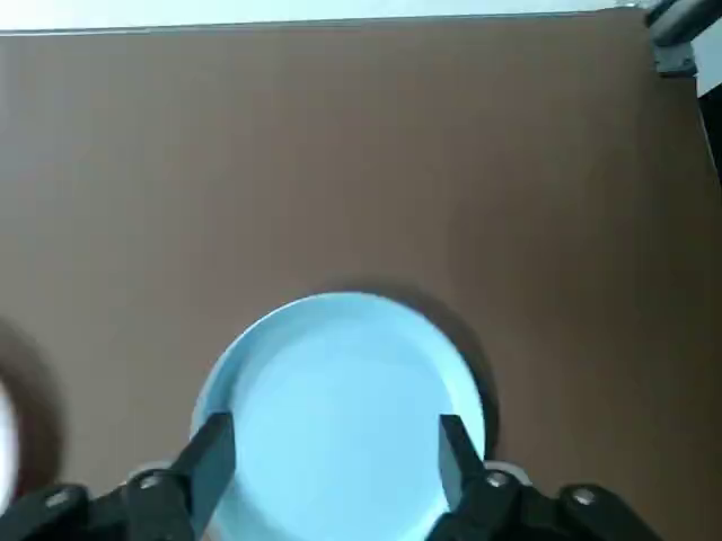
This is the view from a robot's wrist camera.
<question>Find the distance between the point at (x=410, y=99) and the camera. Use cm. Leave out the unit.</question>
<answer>33</answer>
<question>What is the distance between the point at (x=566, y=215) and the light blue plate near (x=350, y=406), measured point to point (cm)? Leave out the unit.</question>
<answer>21</answer>
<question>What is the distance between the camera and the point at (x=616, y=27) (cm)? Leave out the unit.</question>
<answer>36</answer>
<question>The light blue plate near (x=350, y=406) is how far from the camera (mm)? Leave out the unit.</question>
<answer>293</answer>
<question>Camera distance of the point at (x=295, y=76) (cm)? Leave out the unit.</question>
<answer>32</answer>
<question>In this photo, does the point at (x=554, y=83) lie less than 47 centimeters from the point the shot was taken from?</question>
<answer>Yes</answer>
